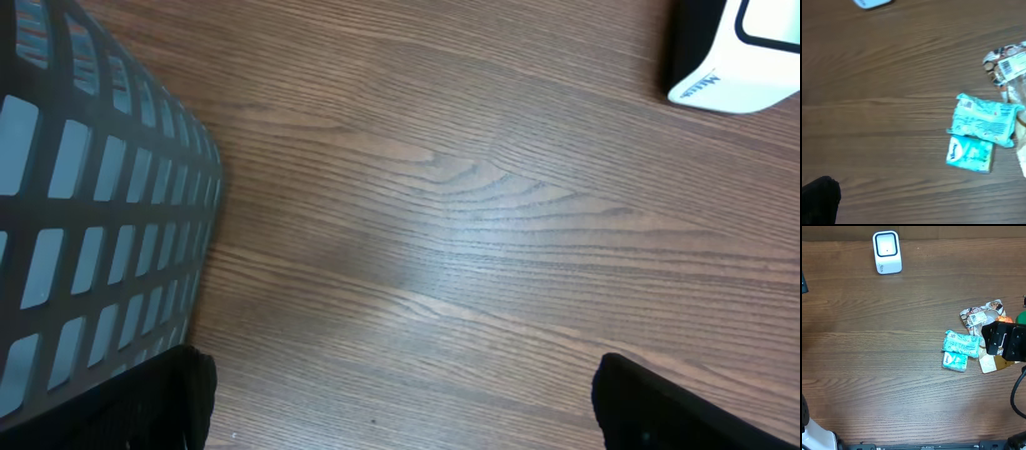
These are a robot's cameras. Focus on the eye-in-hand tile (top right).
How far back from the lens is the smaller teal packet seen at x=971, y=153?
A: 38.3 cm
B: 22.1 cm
A: 38.3 cm

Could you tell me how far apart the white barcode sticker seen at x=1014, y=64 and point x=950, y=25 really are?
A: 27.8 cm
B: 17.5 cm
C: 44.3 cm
B: 17.5 cm

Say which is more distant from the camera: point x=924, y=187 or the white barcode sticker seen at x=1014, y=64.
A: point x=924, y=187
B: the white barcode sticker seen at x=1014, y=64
A: point x=924, y=187

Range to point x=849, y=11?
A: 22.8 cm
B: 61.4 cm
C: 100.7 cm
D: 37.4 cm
B: 61.4 cm

